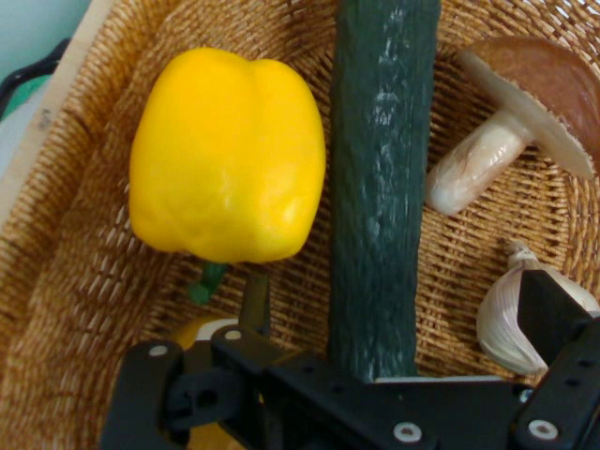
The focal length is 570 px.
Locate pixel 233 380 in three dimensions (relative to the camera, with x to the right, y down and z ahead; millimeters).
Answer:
(-15, 36, 130)

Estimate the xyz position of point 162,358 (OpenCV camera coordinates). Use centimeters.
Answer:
(-3.0, 3.0, 12.5)

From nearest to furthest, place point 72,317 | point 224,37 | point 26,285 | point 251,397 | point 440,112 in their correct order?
1. point 251,397
2. point 26,285
3. point 72,317
4. point 224,37
5. point 440,112

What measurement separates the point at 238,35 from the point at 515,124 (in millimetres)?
131

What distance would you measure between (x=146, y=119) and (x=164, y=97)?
1.0cm

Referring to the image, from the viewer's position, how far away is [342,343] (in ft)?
0.710

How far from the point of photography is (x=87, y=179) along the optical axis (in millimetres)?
211

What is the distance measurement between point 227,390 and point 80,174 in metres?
0.110

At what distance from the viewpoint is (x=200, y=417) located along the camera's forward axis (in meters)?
0.129

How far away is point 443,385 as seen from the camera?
0.117 meters

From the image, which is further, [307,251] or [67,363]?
[307,251]

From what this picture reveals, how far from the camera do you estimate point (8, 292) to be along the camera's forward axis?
7.40 inches

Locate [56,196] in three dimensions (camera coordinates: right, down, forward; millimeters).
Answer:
(-83, -9, 194)

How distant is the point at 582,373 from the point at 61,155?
0.542ft

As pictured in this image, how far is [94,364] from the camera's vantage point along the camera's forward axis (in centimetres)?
24.0

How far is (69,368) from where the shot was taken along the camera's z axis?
0.761ft

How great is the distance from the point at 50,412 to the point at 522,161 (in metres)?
0.243

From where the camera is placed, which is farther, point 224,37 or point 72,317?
point 224,37

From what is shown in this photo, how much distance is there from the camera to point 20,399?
20.7 cm

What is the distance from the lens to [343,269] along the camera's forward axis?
215 millimetres

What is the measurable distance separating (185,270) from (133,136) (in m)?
0.063

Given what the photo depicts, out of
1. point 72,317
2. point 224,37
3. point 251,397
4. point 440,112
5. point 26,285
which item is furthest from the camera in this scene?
point 440,112
